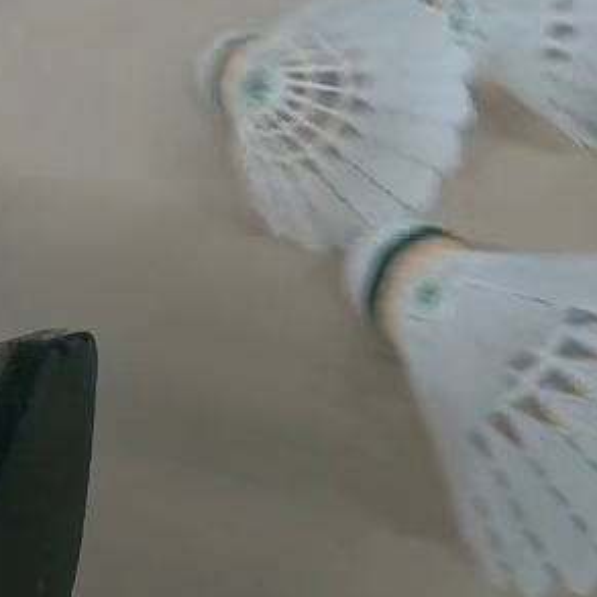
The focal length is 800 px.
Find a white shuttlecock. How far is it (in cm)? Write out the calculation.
Pixel: (345, 102)
Endpoints: (238, 163), (467, 60)
Size in the image = sqrt((467 - 238)^2 + (163 - 60)^2) = 251 px
True size ≈ 6.4 cm
Distance from the camera = focal length * true size / size in the image = 800 * 6.4 / 251 = 20.4 cm
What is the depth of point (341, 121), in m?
0.199
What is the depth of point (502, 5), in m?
0.206
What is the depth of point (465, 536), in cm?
13.4
